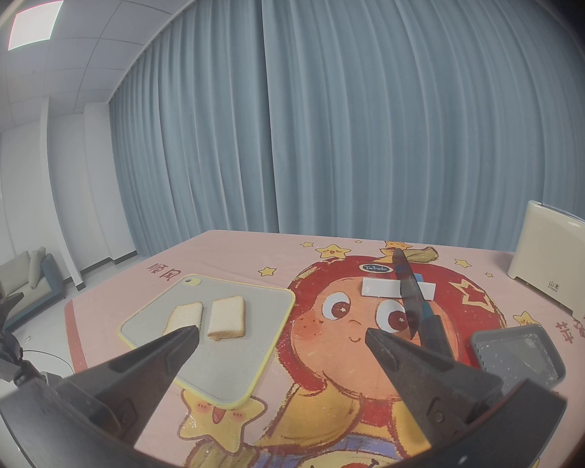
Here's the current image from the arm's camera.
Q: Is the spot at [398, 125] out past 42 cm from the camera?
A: Yes
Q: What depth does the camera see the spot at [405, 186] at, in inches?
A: Approx. 31.0 in
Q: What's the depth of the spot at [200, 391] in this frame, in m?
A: Approx. 0.125 m
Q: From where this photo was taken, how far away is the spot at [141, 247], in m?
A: Approx. 2.287 m
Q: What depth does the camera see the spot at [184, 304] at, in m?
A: Approx. 0.243 m
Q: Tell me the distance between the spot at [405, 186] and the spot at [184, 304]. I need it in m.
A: Approx. 0.978 m
